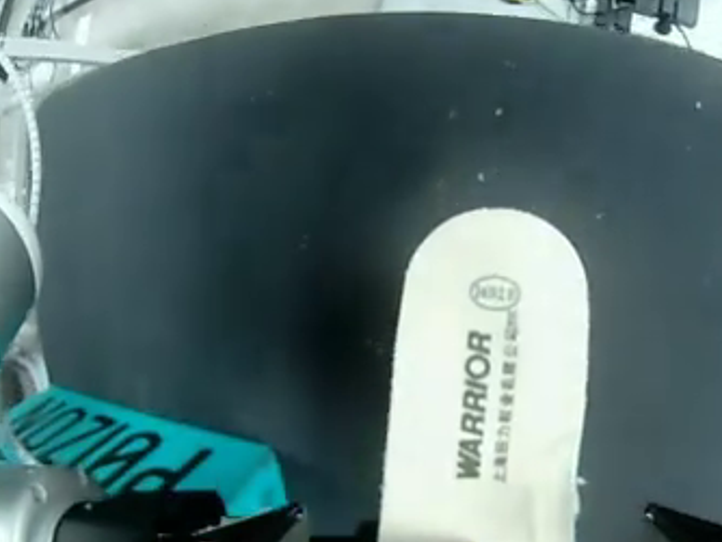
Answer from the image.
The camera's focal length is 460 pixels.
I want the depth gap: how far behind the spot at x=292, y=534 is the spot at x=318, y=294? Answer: Roughly 9.4 in farther from the camera.
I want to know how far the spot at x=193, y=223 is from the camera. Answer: I'd estimate 14.2 in.
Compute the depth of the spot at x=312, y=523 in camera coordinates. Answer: Estimated at 14.8 in.
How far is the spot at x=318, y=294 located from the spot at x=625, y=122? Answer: About 9.1 in.
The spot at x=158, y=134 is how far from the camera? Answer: The camera is 14.4 in from the spot at x=158, y=134.
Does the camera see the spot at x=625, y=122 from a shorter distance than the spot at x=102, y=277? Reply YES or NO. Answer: YES
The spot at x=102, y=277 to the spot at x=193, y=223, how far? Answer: approx 6.0 in
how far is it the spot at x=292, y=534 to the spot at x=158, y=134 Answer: approx 14.6 in
